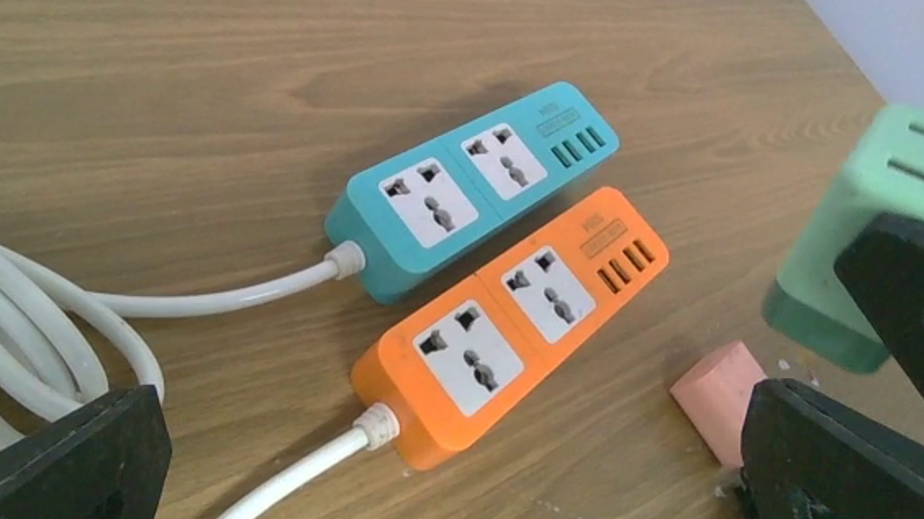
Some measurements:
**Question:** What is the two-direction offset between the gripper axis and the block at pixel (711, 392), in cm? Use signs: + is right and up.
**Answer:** [12, -13]

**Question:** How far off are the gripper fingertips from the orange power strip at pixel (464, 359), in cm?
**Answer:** 14

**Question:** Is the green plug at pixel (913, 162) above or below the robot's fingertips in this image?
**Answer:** above

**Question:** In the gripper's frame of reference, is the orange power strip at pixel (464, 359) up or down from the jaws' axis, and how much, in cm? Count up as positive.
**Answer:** -8

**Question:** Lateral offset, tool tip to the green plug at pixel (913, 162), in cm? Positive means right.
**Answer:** 9

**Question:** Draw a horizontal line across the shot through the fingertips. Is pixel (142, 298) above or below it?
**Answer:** above

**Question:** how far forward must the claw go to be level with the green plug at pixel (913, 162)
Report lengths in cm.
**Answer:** 4

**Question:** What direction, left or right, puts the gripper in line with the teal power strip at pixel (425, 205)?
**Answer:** left

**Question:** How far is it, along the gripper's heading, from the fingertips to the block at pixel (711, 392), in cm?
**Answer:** 15

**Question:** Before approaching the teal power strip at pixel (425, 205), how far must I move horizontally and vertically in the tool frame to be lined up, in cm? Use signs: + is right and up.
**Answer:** [-1, -5]

